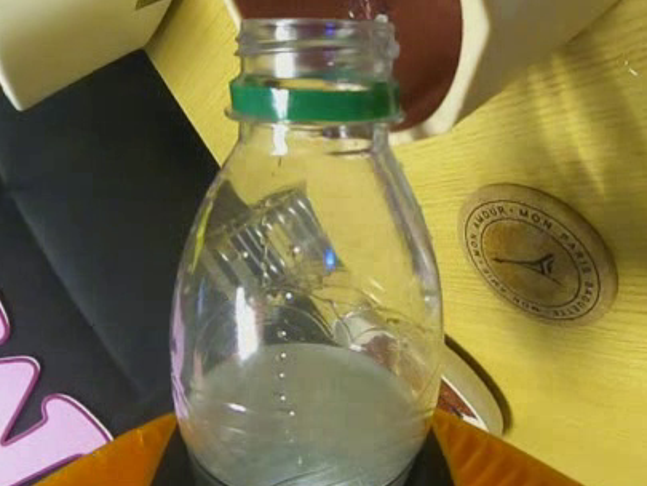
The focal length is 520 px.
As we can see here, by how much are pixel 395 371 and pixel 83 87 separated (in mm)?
683

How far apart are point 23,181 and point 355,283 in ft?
2.104

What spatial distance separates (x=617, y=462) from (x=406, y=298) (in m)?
0.413

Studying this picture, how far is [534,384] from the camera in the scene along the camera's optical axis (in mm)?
391

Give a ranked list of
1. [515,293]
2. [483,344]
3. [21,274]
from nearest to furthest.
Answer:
[515,293] < [483,344] < [21,274]

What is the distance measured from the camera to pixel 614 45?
16.3cm

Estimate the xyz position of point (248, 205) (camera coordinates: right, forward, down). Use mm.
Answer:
(-13, 92, -8)

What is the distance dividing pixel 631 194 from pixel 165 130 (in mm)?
591

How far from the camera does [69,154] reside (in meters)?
0.615

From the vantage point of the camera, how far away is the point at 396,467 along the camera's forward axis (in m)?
0.110

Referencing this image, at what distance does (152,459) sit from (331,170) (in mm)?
93

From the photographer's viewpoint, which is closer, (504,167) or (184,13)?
(504,167)

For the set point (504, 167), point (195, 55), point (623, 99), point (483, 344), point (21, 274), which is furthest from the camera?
point (21, 274)

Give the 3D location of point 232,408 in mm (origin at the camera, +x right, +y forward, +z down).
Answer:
(-18, 99, 38)

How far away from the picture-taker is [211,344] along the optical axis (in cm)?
9.8

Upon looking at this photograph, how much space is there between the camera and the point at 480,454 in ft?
0.383

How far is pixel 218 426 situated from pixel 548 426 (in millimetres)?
422

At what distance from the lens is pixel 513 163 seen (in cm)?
25.4

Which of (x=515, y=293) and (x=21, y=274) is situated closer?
(x=515, y=293)

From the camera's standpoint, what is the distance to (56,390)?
1.888 feet

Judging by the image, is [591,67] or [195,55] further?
[195,55]

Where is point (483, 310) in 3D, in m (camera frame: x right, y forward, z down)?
(0.118, 0.373, 0.059)

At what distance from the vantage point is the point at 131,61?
65.3 centimetres
